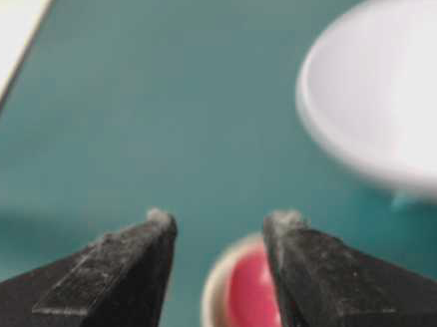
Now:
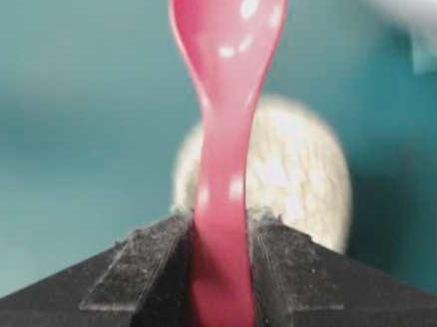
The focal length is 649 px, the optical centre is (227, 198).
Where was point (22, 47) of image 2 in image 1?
[85, 185]
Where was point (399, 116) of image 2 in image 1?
[386, 250]
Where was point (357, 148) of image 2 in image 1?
hidden
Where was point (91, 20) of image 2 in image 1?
[140, 163]
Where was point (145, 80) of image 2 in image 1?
[183, 215]
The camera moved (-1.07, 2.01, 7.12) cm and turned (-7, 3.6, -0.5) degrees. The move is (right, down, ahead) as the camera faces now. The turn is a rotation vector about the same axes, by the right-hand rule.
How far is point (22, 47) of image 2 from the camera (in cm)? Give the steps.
In image 1: (85, 185)
Lens distortion: small
With the camera's turn undone = (85, 185) rotated by (7, -3.6, 0.5) degrees = (40, 103)
Parallax in y = 103 - 47 = 56 px
Pixels from centre = 103 - 198 = -95 px
Depth = (focal length × move down - pixels from centre × move ahead) / parallax = (649 × 2.01 - (-95) × 7.12) / 56 = (1304.49 - (-676.4)) / 56 = 1980.89 / 56 = 35.4 cm
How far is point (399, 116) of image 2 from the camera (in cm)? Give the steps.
In image 1: (386, 250)
Lens distortion: small
With the camera's turn undone = (386, 250) rotated by (7, -3.6, 0.5) degrees = (343, 172)
Parallax in x = 343 - 399 = -56 px
Pixels from centre = 343 - 227 = 116 px
Depth = (focal length × move right - pixels from centre × move ahead) / parallax = (649 × (-1.07) - 116 × 7.12) / (-56) = (-694.43 - 825.92) / (-56) = -1520.35 / (-56) = 27.1 cm
